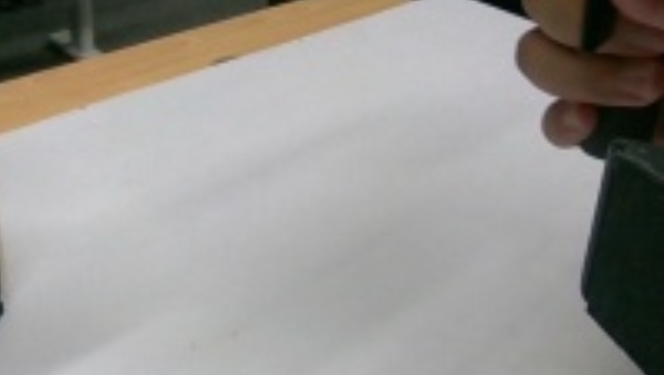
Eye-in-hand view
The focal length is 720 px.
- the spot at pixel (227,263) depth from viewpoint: 0.353 metres.
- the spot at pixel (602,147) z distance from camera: 0.263 metres.
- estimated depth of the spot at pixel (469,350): 0.325 metres.
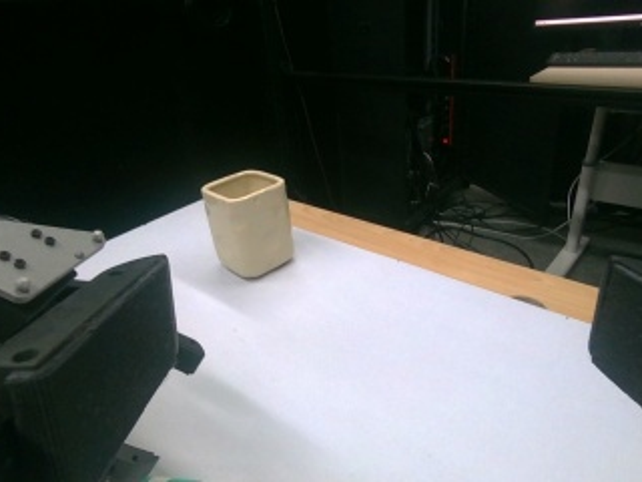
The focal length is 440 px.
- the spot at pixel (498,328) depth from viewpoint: 0.423 metres.
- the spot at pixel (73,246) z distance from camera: 0.218 metres.
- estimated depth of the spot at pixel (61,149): 1.126 metres.
